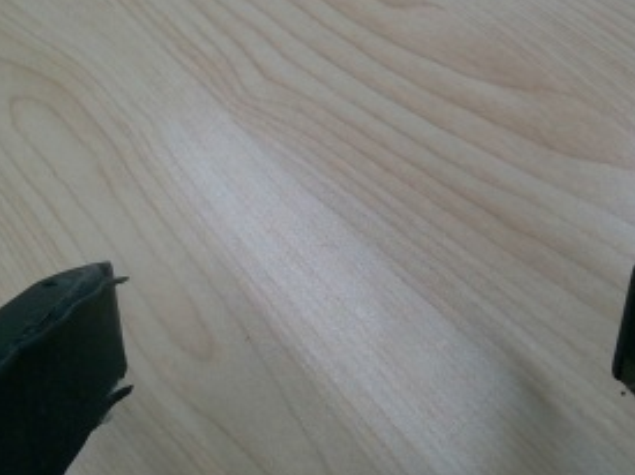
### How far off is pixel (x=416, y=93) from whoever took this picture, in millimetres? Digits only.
156

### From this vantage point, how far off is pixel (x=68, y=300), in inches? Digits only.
3.0

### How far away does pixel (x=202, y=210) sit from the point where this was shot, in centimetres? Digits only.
13.5

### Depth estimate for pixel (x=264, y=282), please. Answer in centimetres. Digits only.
12.5

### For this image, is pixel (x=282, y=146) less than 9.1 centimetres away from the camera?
no

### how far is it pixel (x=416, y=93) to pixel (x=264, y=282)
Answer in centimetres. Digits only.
7.7

